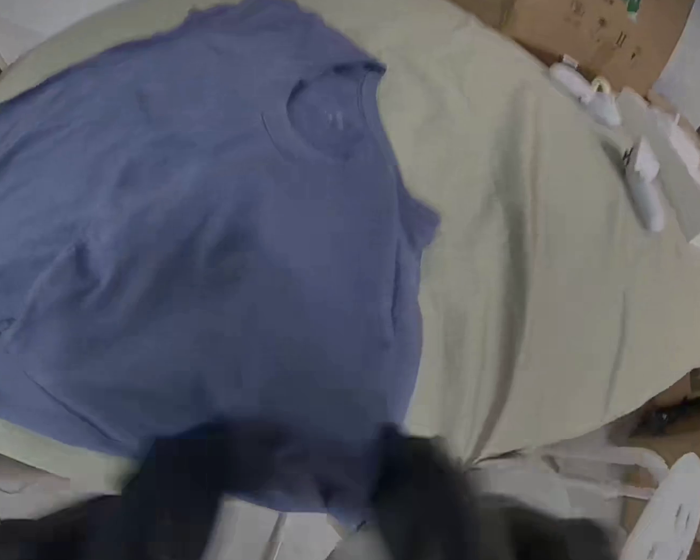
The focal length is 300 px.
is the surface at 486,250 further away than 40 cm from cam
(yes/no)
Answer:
No.
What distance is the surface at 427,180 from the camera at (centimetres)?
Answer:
Roughly 19 cm.
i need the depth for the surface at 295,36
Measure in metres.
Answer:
Roughly 0.28 m.
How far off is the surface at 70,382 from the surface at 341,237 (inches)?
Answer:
Roughly 6 in.
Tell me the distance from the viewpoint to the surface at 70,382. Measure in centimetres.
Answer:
Roughly 10 cm.
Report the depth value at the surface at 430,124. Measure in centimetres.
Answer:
Roughly 22 cm.
